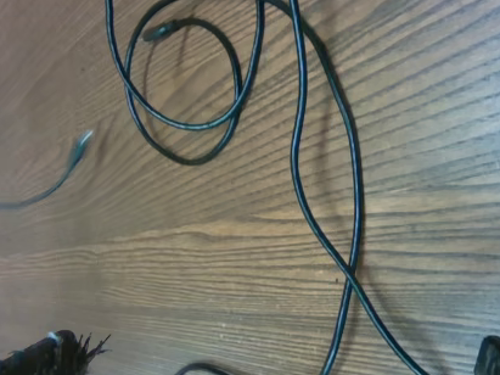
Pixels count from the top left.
1. Estimate the vertical offset, in the gripper's own frame, from the end-effector axis to the dark curve located at [161, 31]. (in cm) Use a full sentence.
In tool coordinates, the vertical delta from the gripper's pointing axis to the dark curve located at [161, 31] is 7.1 centimeters up.
2. The dark curve located at [161, 31]: still ahead of the fingertips after they advance 50 centimeters in the direction they face? Yes or no?
No.
3. Looking down from my wrist, is the dark curve located at [161, 31] off to my left? Yes or no?
Yes.
